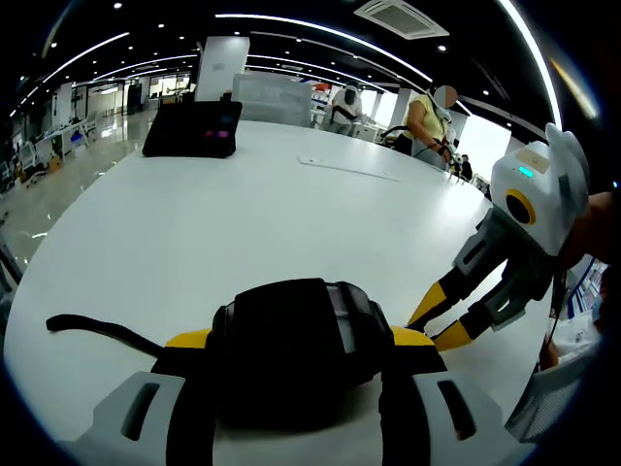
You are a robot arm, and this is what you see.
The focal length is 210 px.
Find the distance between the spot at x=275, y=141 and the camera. Approximately 613 millimetres.
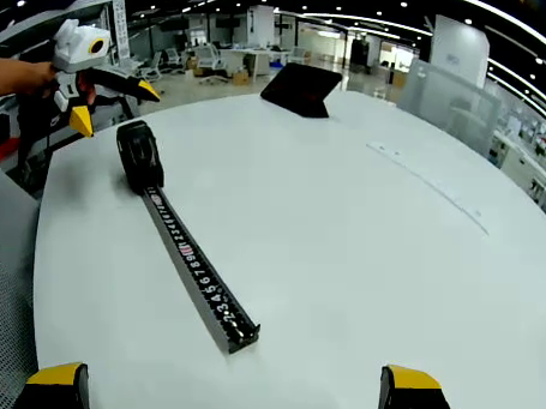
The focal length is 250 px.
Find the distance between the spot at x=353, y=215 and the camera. Approximately 290 millimetres.
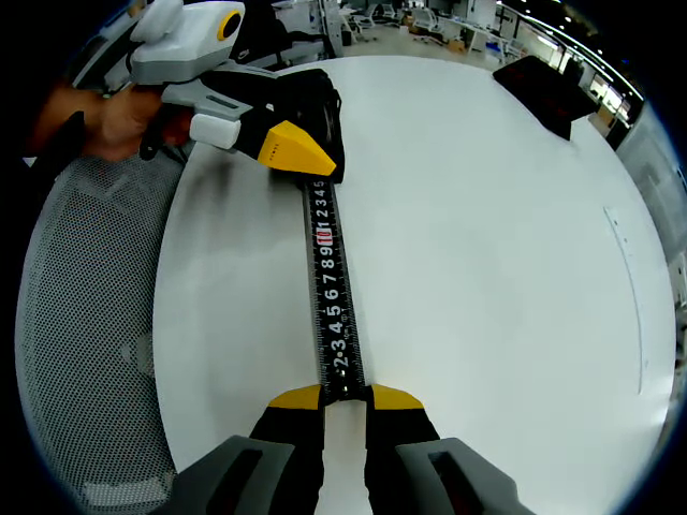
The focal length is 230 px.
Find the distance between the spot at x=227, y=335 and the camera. Approximately 142 millimetres.
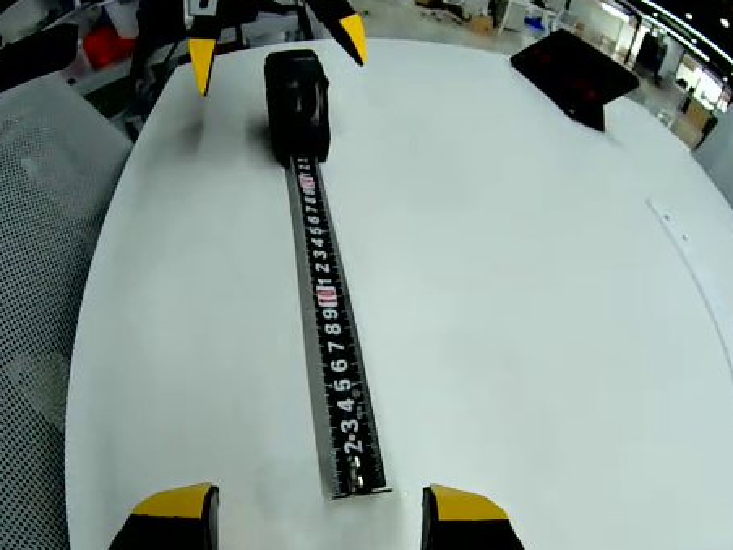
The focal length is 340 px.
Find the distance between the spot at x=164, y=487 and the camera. Approximately 124 millimetres.
